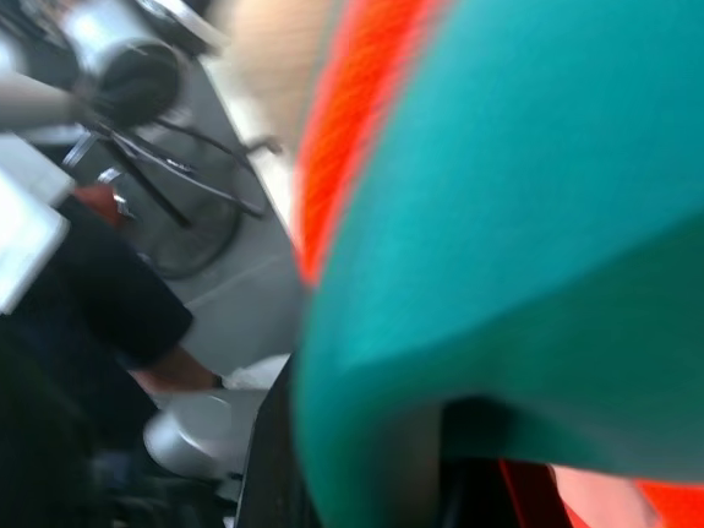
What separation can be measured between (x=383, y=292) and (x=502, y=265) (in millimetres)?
10

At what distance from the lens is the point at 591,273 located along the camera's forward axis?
0.132 feet

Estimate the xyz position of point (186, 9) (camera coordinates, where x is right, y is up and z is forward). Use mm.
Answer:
(-103, 159, 299)

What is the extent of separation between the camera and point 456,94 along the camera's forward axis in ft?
0.14

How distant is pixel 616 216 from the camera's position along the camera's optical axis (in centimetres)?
4.1

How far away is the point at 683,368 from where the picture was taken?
43mm

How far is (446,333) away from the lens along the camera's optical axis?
43 millimetres

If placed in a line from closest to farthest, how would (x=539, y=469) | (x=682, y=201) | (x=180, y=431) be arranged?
1. (x=682, y=201)
2. (x=539, y=469)
3. (x=180, y=431)

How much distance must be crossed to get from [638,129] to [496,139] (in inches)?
0.48

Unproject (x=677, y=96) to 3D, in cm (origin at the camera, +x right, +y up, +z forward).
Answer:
(2.8, 1.4, 4.1)

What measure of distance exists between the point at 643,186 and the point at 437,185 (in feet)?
0.06

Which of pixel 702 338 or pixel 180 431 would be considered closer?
pixel 702 338

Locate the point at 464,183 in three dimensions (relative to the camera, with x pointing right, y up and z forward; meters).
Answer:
(0.010, 0.007, 0.041)

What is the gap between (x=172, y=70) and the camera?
0.31 metres

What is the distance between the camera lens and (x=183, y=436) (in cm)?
43.9

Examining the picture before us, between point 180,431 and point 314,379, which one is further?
point 180,431

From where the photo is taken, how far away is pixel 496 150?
0.135ft

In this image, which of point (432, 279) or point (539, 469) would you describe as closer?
point (432, 279)

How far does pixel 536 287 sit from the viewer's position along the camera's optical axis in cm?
4.0

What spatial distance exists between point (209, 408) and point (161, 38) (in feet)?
1.09

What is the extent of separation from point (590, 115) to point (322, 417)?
39 mm

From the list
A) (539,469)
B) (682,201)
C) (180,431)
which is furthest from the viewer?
(180,431)
